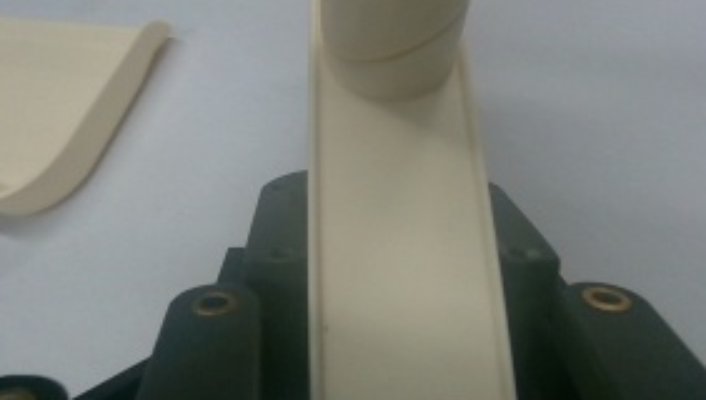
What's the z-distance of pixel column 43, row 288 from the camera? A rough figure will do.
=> 0.20 meters
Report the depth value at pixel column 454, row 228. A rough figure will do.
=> 0.08 meters
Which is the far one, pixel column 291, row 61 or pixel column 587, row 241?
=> pixel column 291, row 61
